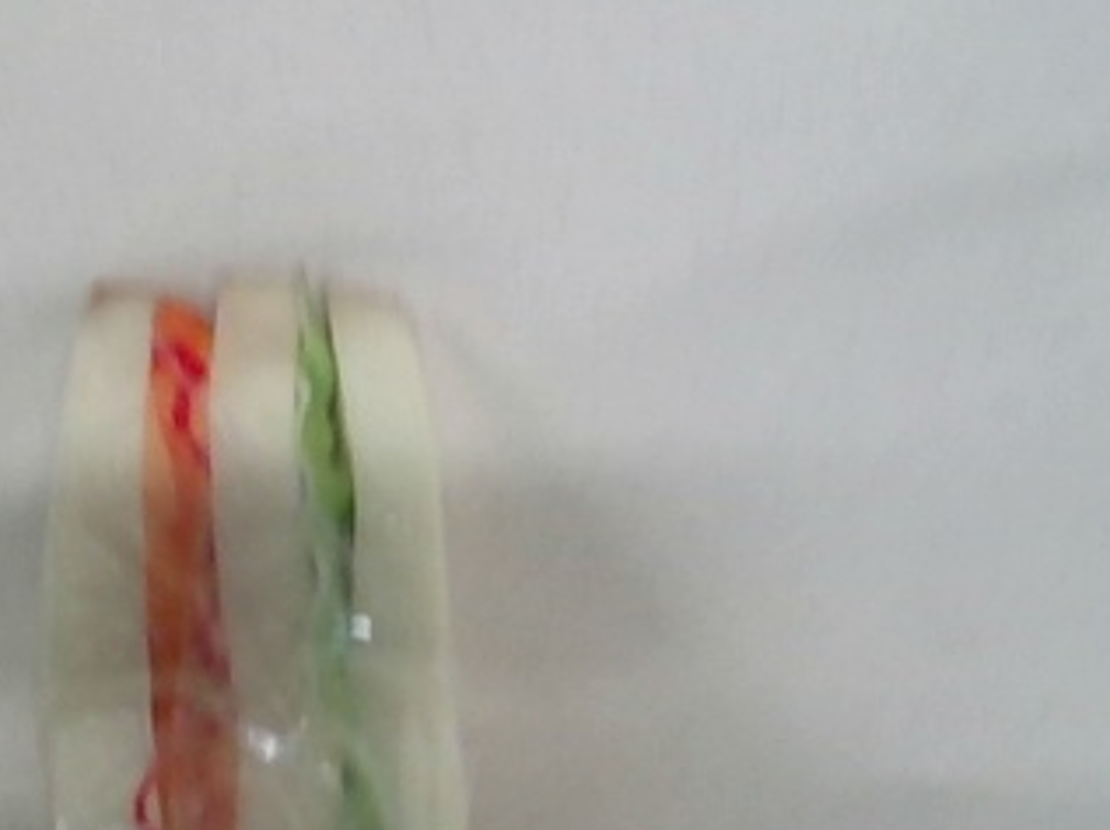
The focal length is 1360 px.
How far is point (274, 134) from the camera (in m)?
0.197
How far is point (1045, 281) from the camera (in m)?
0.190
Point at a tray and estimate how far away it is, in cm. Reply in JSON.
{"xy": [933, 176], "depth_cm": 18.9}
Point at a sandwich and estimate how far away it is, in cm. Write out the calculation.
Position in the image: (246, 695)
Opposite edges: (46, 796), (466, 809)
Span in the image = sqrt((466 - 46)^2 + (809 - 796)^2) = 420 px
Real span: about 5.0 cm
Distance = focal length * real span / span in the image = 1360 * 5.0 / 420 = 16.2 cm
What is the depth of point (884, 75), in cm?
18.7
